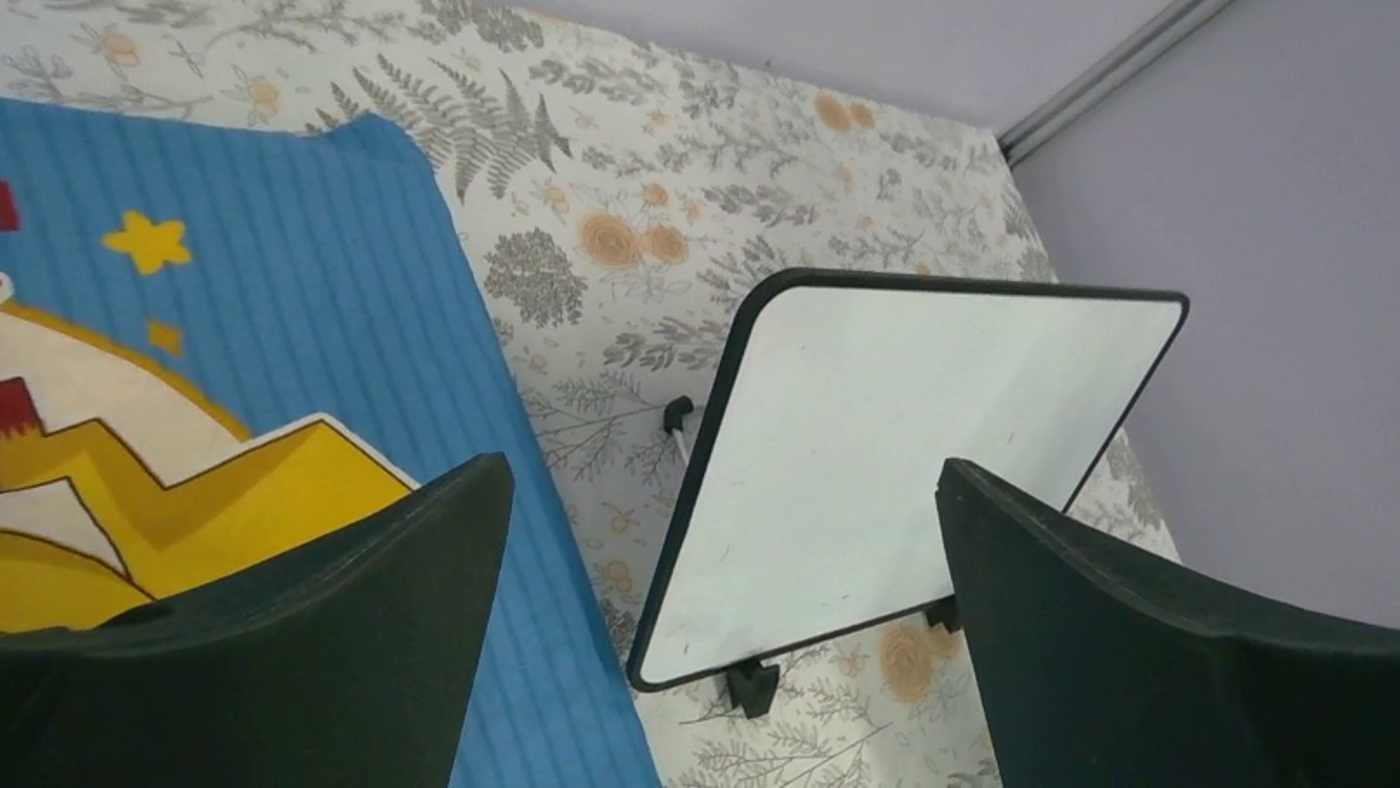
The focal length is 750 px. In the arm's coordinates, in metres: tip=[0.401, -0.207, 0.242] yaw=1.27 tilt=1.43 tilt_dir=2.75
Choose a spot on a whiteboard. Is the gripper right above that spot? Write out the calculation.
Whiteboard: at (890, 372)
Spot straight below the gripper: (440, 655)
Offset right in the image ≈ 0.116 m
Offset up in the image ≈ 0.094 m
Image right, in the arm's axes = (cos(yaw), sin(yaw)) = (cos(1.27), sin(1.27)) = (0.296, 0.955)
Image up, in the arm's axes = (-sin(yaw), cos(yaw)) = (-0.955, 0.296)
Move = offset right * image right + offset up * image up = 0.116 * (0.296, 0.955) + 0.094 * (-0.955, 0.296) = (-0.055, 0.139) m
New position = tip + move = (0.401, -0.207) + (-0.055, 0.139) = (0.346, -0.068) m
Length of the move = sqrt((-0.055)^2 + 0.139^2) = 0.149 m
Lined up (within 0.02 m)? 0.149 >= 0.02, so no
